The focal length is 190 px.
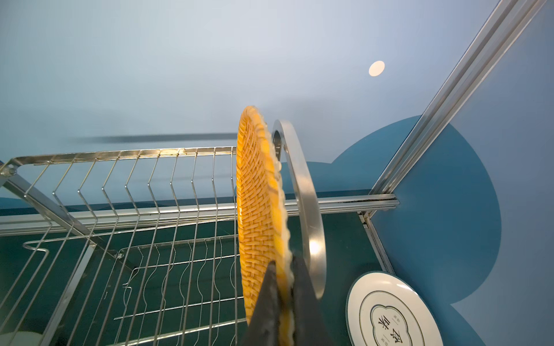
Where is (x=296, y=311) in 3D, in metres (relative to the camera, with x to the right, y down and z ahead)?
(0.006, 0.048, 0.064)

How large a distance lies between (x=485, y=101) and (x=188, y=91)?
0.499 m

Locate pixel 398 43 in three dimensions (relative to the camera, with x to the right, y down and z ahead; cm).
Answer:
(18.9, -16.8, 30.7)

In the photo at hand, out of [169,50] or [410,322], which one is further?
[410,322]

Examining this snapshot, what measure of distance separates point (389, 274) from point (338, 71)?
0.459m

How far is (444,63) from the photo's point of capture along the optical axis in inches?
13.47

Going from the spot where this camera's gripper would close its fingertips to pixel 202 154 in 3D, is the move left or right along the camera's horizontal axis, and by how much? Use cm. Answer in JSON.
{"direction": "left", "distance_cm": 10.3}

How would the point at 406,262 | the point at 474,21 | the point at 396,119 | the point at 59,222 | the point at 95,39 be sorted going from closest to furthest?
the point at 95,39
the point at 59,222
the point at 474,21
the point at 396,119
the point at 406,262

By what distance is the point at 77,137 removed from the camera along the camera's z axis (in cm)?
34.6

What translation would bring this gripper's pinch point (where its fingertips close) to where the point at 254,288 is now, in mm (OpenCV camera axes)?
(-20, 57, 76)

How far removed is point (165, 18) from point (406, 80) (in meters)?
0.392

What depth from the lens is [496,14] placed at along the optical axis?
0.288 m

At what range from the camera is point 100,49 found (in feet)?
0.846

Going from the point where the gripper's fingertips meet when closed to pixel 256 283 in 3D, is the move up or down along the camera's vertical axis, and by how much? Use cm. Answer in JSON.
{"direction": "down", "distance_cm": 5.3}

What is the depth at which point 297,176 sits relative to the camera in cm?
14.5

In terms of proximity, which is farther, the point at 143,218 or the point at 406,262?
the point at 406,262

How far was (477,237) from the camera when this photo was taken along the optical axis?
1.172ft

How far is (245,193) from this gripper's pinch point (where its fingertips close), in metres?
0.105

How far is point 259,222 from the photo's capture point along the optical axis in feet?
0.516

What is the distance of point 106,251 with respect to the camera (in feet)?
1.184

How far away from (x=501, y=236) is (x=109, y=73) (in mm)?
659

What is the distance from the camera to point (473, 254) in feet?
1.198

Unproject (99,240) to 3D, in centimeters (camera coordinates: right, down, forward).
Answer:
(-31.5, 13.7, 34.3)

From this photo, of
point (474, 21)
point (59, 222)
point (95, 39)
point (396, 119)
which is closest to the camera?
point (95, 39)

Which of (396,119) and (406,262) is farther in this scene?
(406,262)

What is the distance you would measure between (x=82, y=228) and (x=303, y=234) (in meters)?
0.372

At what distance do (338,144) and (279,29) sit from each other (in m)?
0.259
